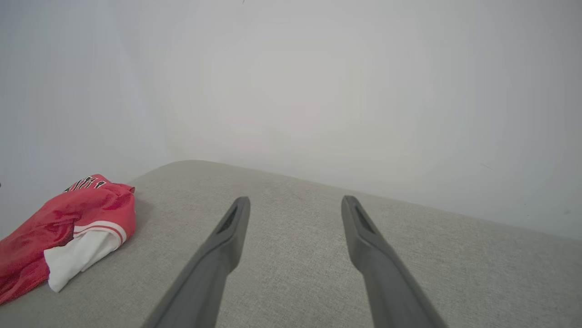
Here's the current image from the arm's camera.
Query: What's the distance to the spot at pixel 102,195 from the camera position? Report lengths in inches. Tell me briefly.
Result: Close to 13.3 inches.
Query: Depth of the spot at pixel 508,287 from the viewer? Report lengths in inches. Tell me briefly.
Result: Estimated at 8.8 inches.
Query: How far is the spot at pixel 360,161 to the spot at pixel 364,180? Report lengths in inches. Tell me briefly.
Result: approx 2.1 inches
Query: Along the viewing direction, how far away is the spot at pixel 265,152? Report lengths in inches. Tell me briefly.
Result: 26.1 inches, roughly.
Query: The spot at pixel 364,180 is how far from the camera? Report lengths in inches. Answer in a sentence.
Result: The camera is 21.7 inches from the spot at pixel 364,180.
